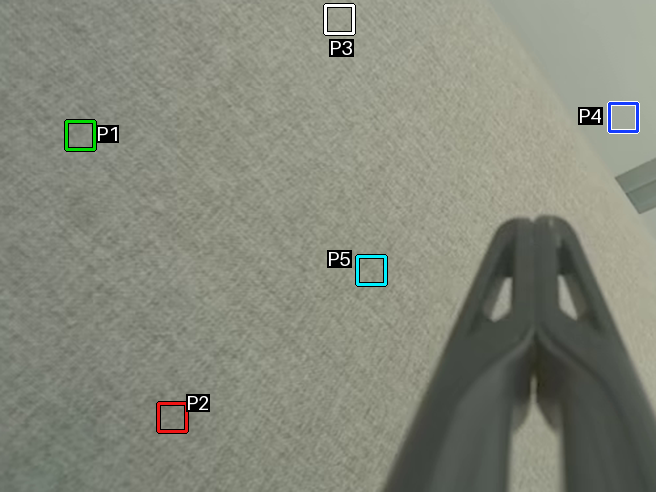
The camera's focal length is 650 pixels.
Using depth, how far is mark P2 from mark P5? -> 83 mm
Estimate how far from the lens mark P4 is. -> 694 mm
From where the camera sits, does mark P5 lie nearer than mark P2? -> no
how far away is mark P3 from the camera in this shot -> 272 mm
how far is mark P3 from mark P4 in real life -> 547 mm
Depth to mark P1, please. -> 183 mm
